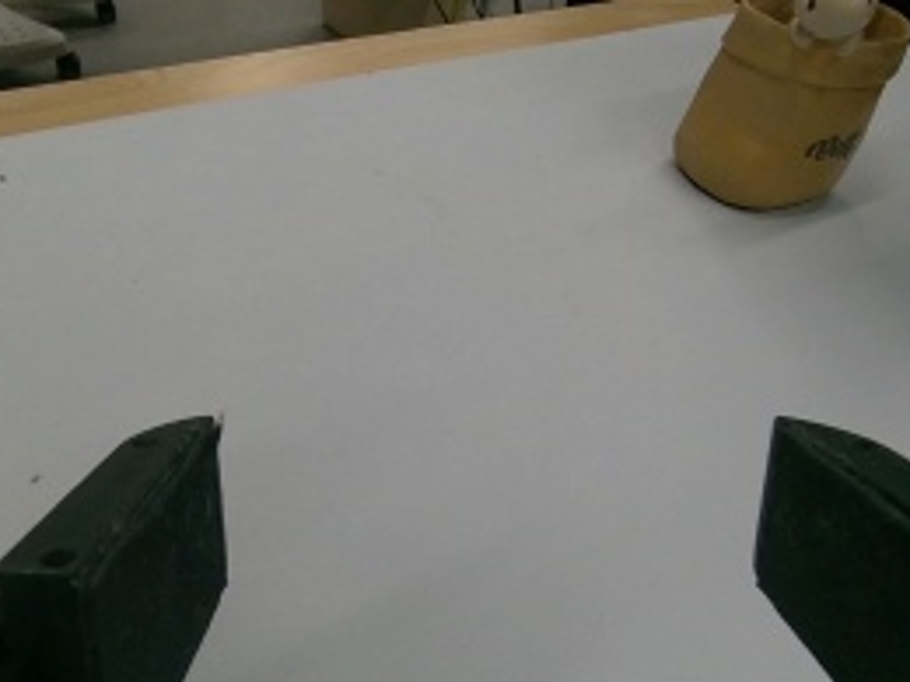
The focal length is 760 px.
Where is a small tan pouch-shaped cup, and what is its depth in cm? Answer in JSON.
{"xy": [771, 127], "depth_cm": 33.1}
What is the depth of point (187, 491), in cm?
8.5
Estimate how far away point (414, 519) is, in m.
0.222
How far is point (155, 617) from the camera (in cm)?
7.7
